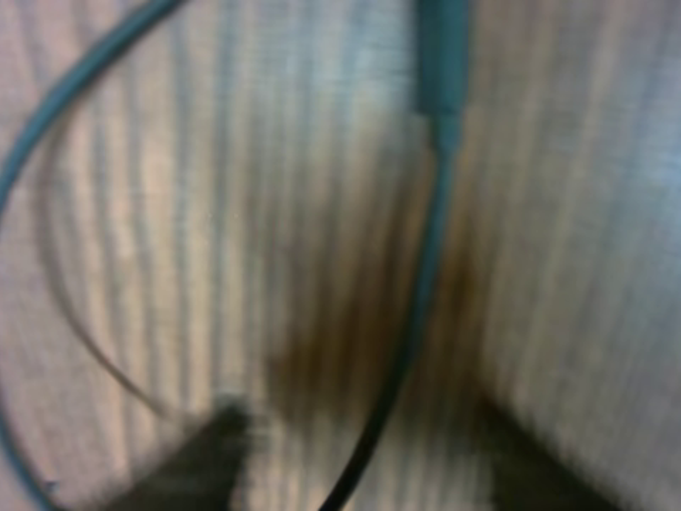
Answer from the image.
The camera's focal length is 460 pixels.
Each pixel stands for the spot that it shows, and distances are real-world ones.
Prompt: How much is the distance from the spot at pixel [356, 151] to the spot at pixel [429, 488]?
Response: About 7.9 centimetres, straight-line.

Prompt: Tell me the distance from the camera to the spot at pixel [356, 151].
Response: Estimated at 8.2 centimetres.

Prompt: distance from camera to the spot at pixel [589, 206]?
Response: I'd say 7.4 centimetres.

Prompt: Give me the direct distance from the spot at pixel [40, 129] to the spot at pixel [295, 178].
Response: 5.7 centimetres or so.

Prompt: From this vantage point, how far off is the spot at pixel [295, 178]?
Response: 8.7 centimetres.

